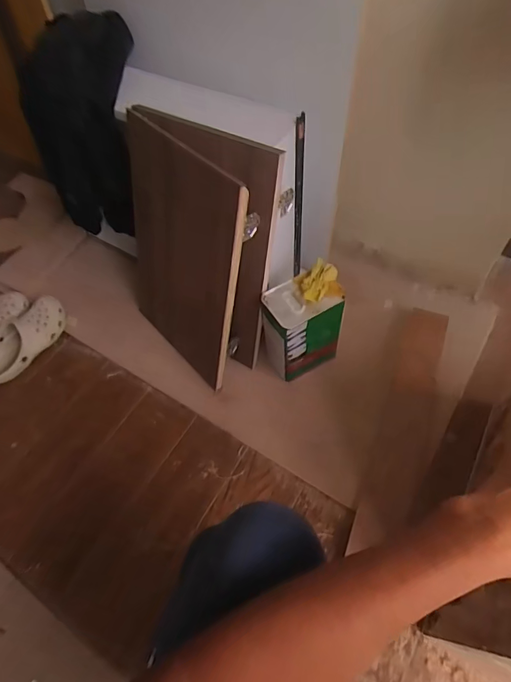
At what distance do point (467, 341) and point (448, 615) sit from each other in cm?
62.8

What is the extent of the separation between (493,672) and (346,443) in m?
0.443

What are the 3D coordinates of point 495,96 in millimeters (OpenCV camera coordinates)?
(486, -497, 822)

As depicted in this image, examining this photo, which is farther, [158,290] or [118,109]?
[158,290]

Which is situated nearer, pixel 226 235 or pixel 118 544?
pixel 226 235

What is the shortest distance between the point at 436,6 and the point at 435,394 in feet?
2.461

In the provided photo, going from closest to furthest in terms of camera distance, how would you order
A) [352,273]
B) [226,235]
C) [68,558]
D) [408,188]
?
[226,235] → [68,558] → [408,188] → [352,273]

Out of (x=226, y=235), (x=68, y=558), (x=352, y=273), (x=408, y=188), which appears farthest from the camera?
(x=352, y=273)

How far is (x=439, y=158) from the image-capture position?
900 millimetres

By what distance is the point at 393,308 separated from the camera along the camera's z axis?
3.466 feet

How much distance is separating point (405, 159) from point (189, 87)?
0.514m

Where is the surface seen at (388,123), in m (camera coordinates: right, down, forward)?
(0.278, -0.457, 0.849)

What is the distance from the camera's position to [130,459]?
93.7 cm

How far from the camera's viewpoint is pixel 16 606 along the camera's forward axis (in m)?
0.755

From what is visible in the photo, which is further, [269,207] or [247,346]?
[247,346]

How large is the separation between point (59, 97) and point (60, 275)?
0.438 m

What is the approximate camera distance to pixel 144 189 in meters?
0.847

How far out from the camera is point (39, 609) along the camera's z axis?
0.760 m

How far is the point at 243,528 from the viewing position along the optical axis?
0.387m

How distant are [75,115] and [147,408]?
2.310ft

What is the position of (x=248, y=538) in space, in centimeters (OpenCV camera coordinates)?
(-0.7, 18.1, 37.2)

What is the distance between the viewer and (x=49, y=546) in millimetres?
840

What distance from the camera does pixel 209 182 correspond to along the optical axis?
66.0cm
